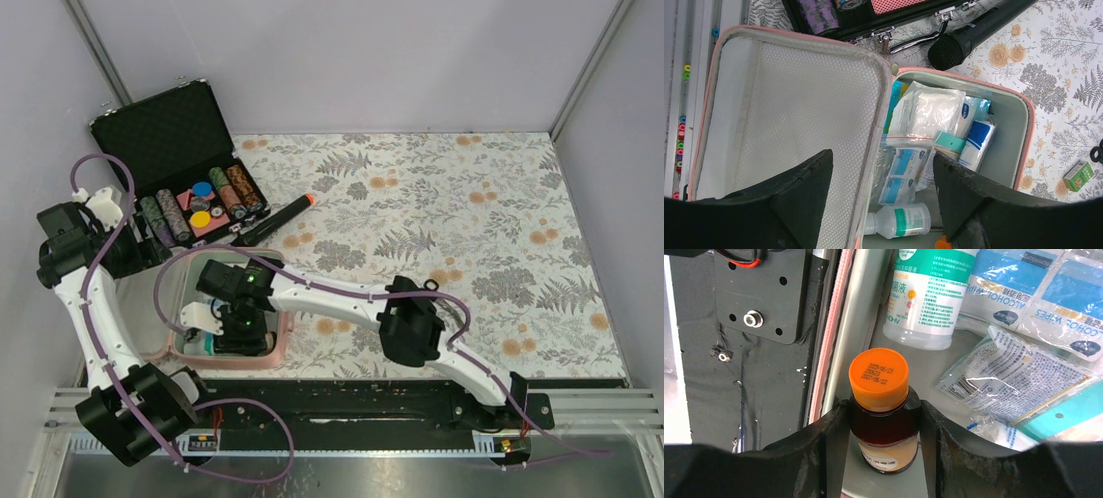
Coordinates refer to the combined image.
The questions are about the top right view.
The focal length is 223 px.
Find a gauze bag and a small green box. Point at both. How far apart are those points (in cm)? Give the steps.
Gauze bag: pixel (928, 111), depth ≈ 30.8 cm
Small green box: pixel (1078, 175), depth ≈ 45.7 cm
Difference across the image ≈ 36.3 cm
Depth difference = 45.7 - 30.8 = 14.9 cm
Straight-line distance = √(difference across the image² + depth difference²) = √(36.3² + 14.9²) = 39.2 cm
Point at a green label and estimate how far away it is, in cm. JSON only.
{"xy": [903, 220], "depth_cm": 30.8}
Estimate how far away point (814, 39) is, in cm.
23.7
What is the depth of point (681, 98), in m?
0.297
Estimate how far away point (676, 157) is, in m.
0.304
